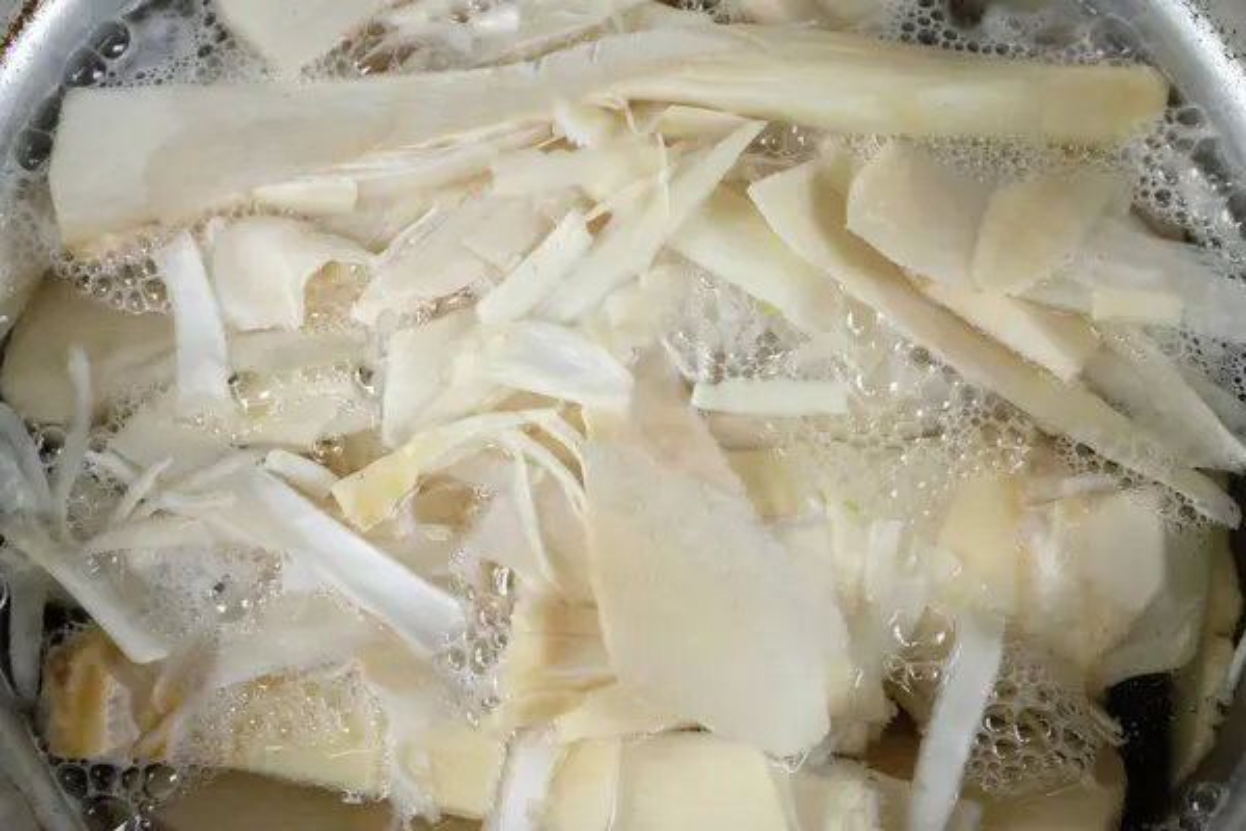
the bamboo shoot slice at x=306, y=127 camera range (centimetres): 25.4
